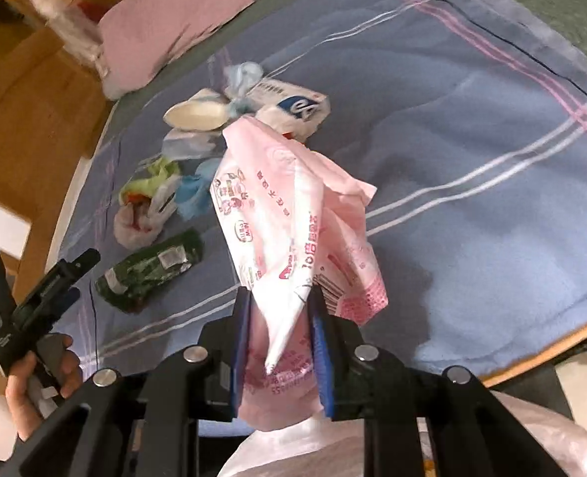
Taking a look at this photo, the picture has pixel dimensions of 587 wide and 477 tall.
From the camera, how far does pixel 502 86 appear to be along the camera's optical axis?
0.217 meters

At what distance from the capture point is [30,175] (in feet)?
1.870

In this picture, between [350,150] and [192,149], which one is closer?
[350,150]

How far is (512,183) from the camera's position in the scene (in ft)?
0.628

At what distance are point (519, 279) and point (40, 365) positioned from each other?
408mm

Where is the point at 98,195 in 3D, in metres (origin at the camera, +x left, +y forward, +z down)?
(0.436, 0.579, -0.091)

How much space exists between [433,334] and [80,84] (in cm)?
120.5

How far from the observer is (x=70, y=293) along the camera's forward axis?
310 millimetres

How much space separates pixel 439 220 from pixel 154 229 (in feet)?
1.103

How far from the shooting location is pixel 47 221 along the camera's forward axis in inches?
23.47

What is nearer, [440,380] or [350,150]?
[440,380]

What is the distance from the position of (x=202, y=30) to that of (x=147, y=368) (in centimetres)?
80.3

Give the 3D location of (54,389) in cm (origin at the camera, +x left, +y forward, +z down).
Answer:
(22.4, 19.7, 15.0)

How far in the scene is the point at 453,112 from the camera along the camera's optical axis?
0.239m

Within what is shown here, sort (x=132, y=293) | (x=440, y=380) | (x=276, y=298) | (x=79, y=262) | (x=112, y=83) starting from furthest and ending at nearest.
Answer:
(x=112, y=83)
(x=132, y=293)
(x=79, y=262)
(x=276, y=298)
(x=440, y=380)

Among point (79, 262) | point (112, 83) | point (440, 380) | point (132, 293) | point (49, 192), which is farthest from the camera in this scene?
point (112, 83)

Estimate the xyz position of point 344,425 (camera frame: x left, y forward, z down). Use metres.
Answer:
(-0.028, 0.141, 0.101)

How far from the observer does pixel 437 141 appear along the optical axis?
238 millimetres

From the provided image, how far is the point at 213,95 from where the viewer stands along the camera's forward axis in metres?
0.397

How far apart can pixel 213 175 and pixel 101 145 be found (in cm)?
66.6

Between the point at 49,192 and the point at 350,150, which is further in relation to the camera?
the point at 49,192

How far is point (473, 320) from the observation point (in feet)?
0.584

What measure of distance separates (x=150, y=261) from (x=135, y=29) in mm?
844
